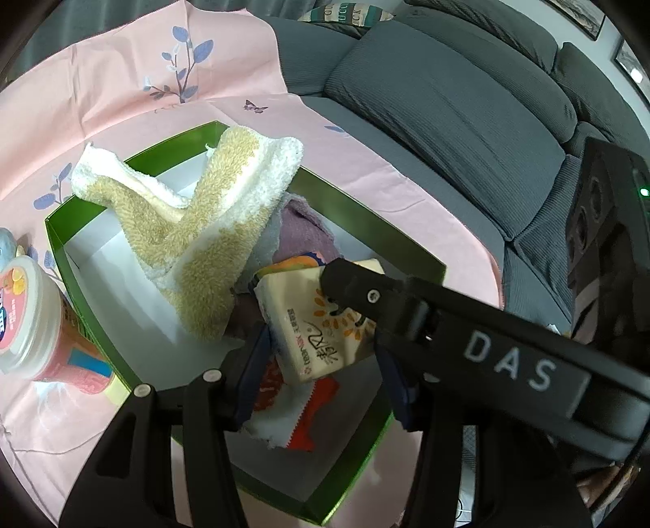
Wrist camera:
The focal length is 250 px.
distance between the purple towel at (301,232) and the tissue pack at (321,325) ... 0.09m
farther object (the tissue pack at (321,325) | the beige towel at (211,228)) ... the beige towel
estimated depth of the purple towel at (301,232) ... 0.18m
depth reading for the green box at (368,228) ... 0.21m
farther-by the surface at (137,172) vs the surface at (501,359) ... 0.11m
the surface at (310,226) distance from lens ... 0.18m
